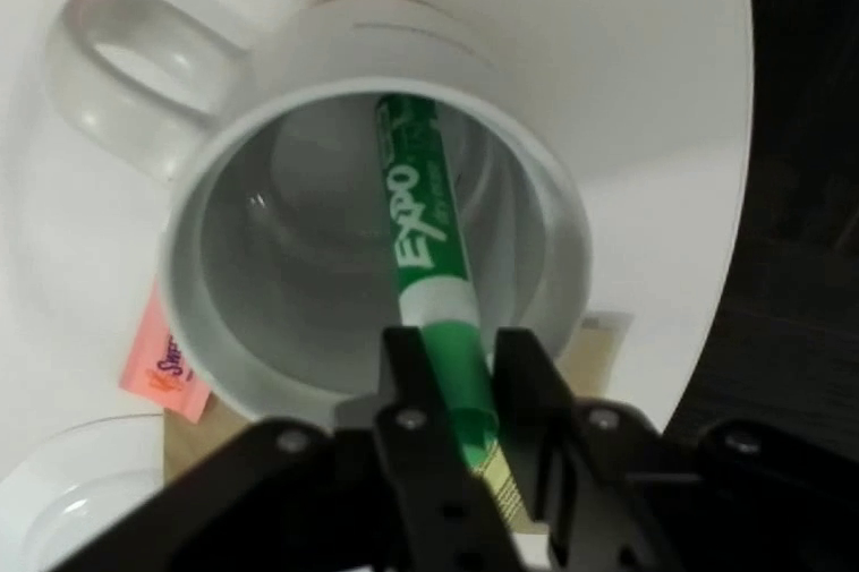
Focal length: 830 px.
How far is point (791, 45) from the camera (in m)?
0.961
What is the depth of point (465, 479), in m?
0.104
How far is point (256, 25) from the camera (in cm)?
25.5
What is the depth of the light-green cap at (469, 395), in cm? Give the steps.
Physical size ≈ 2.8 cm
Opposite edges: (446, 320), (487, 454)
Apparent size = √((487 - 446)² + (454 - 320)²) = 140 px
Distance from the camera = focal length · physical size / apparent size = 830 · 2.8 / 140 = 16.6 cm
